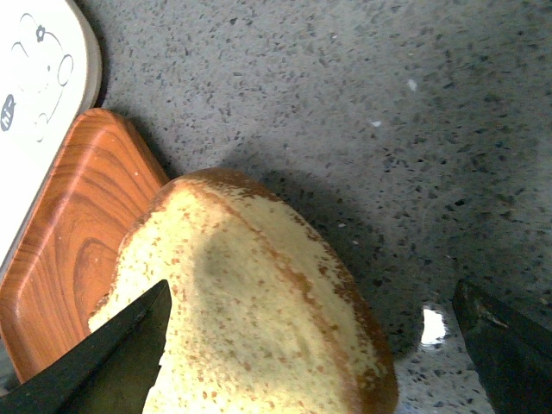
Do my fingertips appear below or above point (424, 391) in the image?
above
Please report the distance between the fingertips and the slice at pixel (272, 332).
1.5 centimeters
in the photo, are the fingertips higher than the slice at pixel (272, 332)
yes
